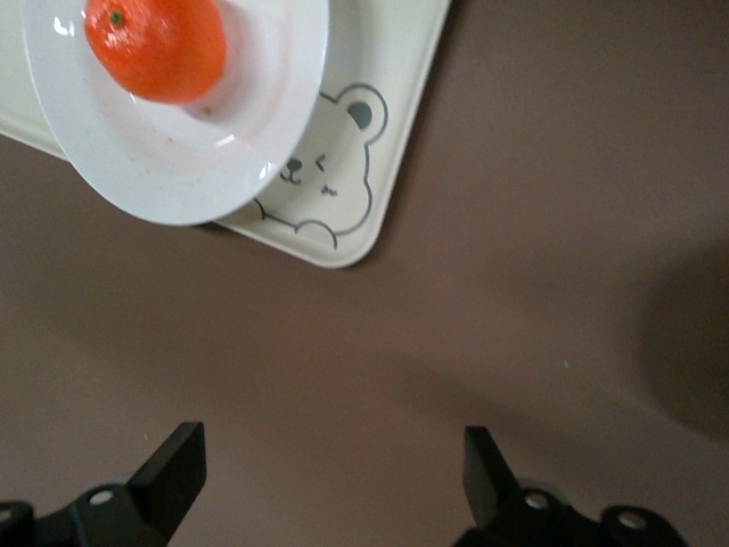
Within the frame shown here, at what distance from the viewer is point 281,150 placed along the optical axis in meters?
0.27

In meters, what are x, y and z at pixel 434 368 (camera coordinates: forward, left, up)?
(0.285, -0.043, -0.060)

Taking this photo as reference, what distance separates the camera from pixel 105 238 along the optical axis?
1.194 ft

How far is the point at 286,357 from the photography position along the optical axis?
32.4 centimetres

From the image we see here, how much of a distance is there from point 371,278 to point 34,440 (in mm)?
418

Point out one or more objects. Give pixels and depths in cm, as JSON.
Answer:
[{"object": "orange", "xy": [156, 46], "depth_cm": 23.5}, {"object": "plate", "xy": [160, 182], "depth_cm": 30.5}]

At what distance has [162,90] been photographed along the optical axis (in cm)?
25.4

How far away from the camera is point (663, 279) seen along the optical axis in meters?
0.23

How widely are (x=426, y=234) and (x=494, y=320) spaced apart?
0.07 m

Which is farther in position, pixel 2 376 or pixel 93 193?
pixel 2 376

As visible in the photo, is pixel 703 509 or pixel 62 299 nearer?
pixel 703 509

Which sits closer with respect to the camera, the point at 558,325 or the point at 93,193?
the point at 558,325

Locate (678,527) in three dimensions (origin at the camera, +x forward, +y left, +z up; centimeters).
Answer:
(25.3, -18.0, -14.5)

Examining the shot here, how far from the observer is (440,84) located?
0.25 m

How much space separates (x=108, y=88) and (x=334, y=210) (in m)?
0.19

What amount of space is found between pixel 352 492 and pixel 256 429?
89mm

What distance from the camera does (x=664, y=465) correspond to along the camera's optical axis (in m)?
0.25

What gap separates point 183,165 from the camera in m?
0.31
